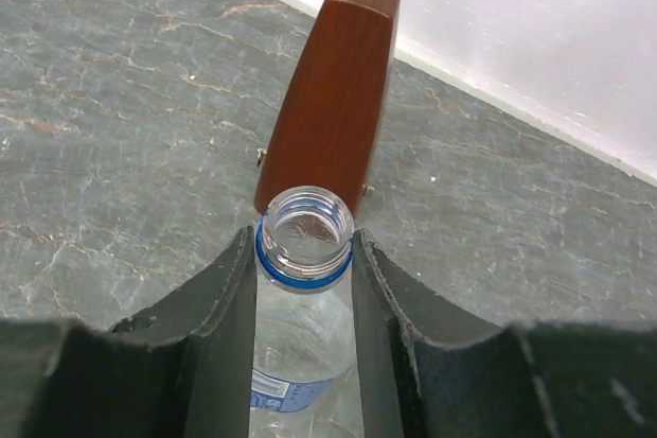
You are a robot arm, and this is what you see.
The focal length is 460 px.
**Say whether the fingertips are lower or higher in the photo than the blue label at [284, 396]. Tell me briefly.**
The fingertips are higher in the photo.

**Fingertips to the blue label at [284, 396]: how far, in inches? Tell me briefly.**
The gap from the gripper tips to the blue label at [284, 396] is around 4.2 inches.

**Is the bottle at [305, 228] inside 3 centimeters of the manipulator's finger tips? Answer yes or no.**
Yes

